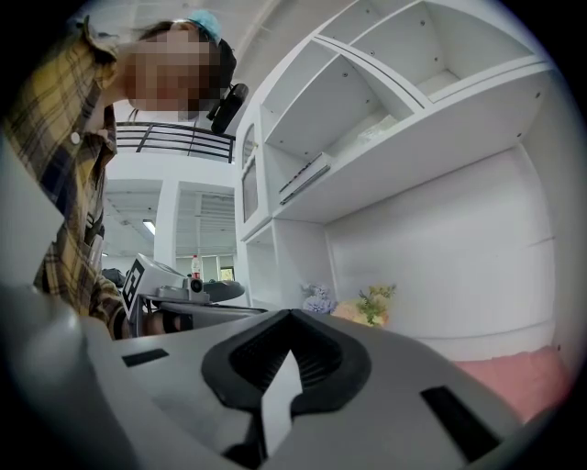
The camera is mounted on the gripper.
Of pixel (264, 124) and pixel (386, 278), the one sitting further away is pixel (264, 124).
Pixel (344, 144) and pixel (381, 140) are 377 millimetres apart.
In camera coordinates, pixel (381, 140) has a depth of 161 millimetres.
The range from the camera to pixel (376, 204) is 389 millimetres.
